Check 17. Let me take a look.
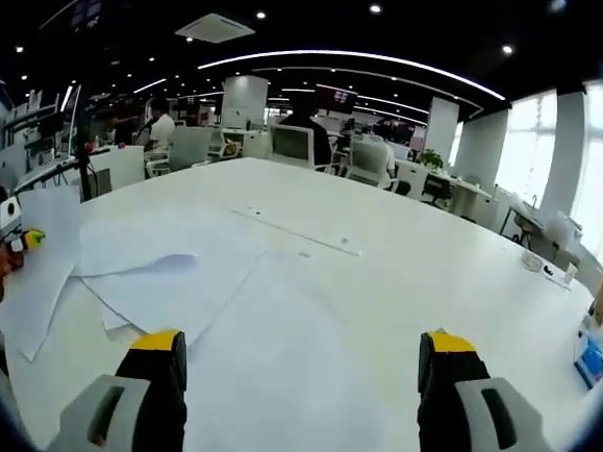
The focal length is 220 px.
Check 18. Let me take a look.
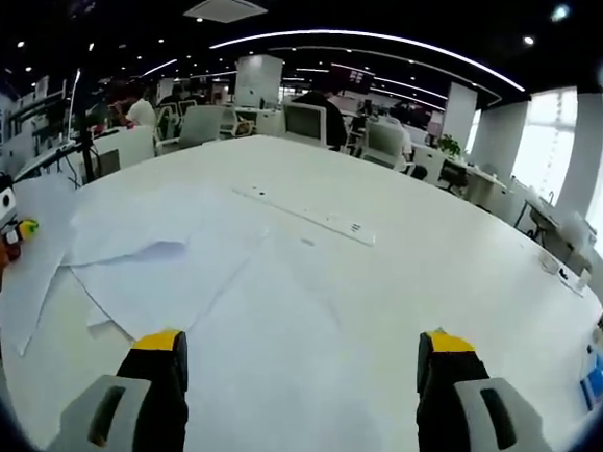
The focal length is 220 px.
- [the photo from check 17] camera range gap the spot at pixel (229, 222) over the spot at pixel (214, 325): 22 cm.
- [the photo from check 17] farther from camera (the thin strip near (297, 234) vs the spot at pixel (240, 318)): The thin strip near (297, 234).
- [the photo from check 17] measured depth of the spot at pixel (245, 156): 356 cm.
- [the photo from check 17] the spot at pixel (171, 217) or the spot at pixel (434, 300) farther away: The spot at pixel (171, 217).
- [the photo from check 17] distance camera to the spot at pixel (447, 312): 26 cm.
